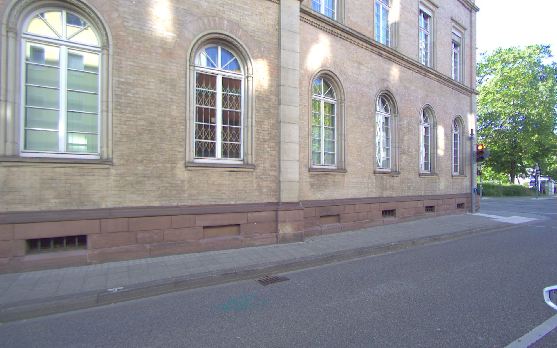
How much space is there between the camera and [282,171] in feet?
22.7

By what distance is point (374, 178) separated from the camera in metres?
9.78

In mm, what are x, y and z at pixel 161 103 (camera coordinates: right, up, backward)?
(-2390, 1411, -5742)

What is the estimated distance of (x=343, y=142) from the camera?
8.76 metres

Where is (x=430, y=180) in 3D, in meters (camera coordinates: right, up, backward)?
(6.37, -0.18, -12.13)

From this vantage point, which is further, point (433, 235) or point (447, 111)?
point (447, 111)

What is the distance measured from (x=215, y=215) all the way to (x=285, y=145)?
235 cm

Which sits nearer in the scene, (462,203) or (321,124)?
(321,124)

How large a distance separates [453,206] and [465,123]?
425 centimetres

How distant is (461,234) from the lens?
28.7 feet

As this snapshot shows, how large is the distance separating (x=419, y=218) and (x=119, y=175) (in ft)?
33.4

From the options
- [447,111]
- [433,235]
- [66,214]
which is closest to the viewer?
[66,214]

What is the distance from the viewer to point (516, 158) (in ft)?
123

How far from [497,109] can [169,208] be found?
3161 cm

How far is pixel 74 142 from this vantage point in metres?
5.68

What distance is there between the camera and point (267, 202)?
6844mm

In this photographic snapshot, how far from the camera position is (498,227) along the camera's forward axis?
10002 mm

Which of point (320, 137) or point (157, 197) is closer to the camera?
point (157, 197)

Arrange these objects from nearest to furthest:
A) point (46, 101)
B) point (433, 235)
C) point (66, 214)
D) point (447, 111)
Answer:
point (66, 214) < point (46, 101) < point (433, 235) < point (447, 111)

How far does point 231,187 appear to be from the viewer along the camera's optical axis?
20.9 feet

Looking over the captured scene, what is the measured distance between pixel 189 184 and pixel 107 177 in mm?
1484

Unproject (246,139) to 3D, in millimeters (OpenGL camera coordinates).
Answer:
(-798, 826, -6644)

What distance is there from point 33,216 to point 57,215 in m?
0.33
